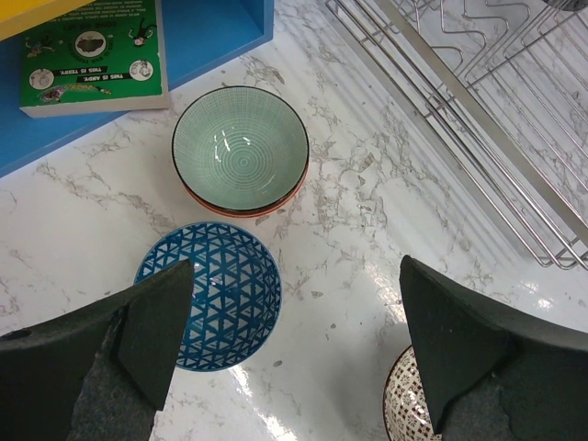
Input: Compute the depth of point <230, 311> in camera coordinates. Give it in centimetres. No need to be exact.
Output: 33 centimetres, roughly.
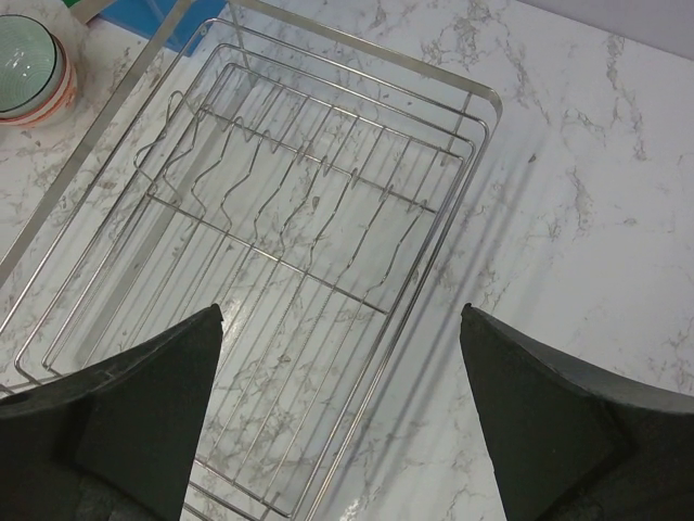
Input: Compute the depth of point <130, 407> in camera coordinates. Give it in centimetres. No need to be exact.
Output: 9 centimetres, roughly.
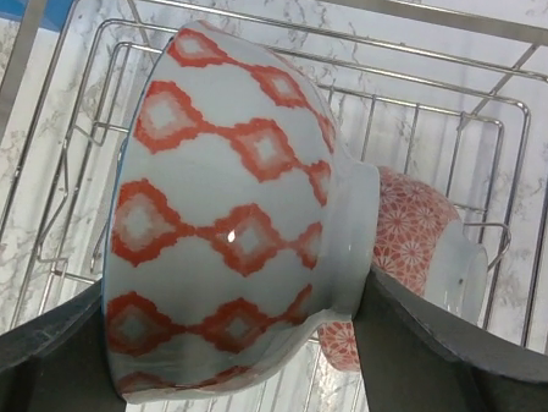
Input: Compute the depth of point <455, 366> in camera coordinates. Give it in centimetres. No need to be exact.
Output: 7 centimetres, roughly.
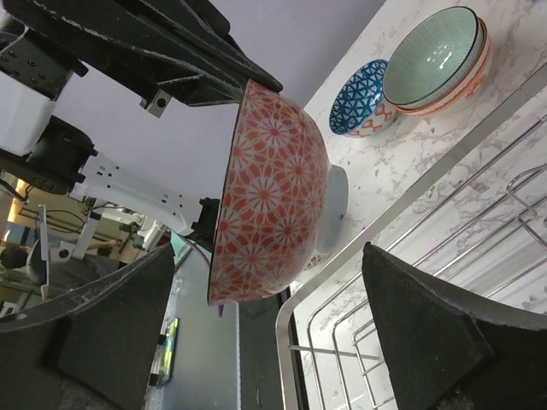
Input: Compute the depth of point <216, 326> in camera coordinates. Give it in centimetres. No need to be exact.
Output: 69 centimetres, roughly.
